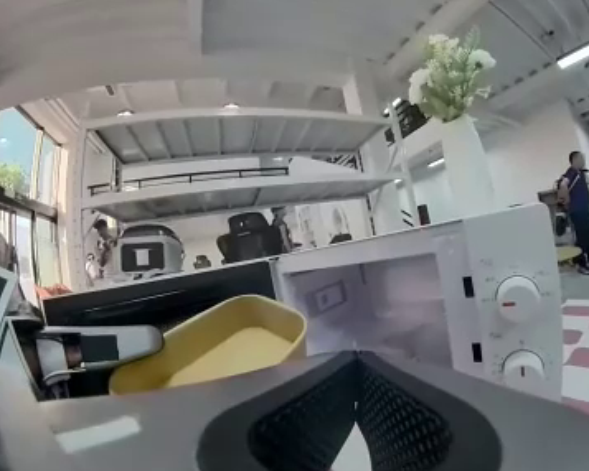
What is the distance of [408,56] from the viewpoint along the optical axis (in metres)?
1.935

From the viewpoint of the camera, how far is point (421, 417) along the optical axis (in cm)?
5.8

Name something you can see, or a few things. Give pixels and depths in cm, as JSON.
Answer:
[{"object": "container", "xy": [207, 346], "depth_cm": 24.5}, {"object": "open microwave", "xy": [414, 293], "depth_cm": 53.2}]

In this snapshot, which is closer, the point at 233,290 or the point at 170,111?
the point at 233,290

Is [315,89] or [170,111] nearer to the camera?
[170,111]

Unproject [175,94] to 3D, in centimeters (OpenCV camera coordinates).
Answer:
(-150.7, -166.8, 280.2)

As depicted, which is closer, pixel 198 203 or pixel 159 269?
pixel 159 269

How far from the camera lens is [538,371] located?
13.2cm

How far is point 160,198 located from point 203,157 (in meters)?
0.735

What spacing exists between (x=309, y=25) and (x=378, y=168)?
55.00 inches

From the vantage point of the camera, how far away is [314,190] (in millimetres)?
1621

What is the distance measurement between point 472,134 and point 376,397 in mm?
427

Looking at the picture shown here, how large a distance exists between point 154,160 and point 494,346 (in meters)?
2.119

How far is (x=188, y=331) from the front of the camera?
23.6cm

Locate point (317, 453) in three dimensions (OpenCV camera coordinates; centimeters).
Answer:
(0.4, 8.3, 7.7)

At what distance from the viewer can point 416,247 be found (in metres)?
0.258

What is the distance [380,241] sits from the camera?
0.293 meters

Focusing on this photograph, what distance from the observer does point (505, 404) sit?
47mm
